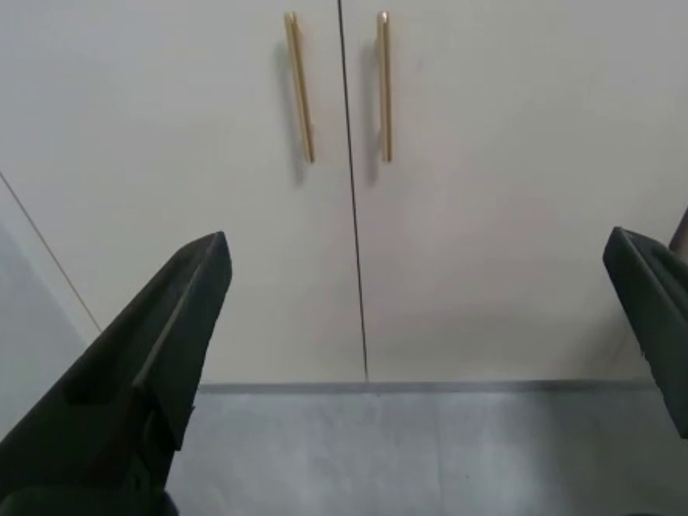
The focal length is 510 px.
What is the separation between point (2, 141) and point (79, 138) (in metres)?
0.088

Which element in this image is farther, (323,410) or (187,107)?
(323,410)

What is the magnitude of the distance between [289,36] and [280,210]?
0.226 m

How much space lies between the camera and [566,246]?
65.5 centimetres

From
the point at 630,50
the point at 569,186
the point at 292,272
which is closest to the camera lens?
the point at 630,50

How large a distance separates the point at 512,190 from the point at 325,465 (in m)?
0.616

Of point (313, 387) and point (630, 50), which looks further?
point (313, 387)

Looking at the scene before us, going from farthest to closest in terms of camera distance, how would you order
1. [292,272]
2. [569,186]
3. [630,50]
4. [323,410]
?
[323,410] > [292,272] > [569,186] > [630,50]

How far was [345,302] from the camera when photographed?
2.475 ft

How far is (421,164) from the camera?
1.903 feet

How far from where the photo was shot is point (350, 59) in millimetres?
501

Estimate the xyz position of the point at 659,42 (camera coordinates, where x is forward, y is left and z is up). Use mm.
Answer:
(467, -307, 211)

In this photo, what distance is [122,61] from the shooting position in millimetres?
516

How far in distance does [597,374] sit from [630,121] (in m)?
0.514

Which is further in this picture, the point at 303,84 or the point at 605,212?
the point at 605,212

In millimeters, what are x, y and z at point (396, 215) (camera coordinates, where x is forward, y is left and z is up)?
(635, -67, 54)

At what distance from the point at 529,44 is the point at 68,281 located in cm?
67.3

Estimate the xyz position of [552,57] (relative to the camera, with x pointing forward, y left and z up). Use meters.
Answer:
(0.485, -0.207, 0.198)

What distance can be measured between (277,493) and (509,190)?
66.4cm

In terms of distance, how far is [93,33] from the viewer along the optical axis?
0.498 meters

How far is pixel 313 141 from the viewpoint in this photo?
544 millimetres

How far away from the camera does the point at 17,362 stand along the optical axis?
704 millimetres

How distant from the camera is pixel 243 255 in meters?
0.692
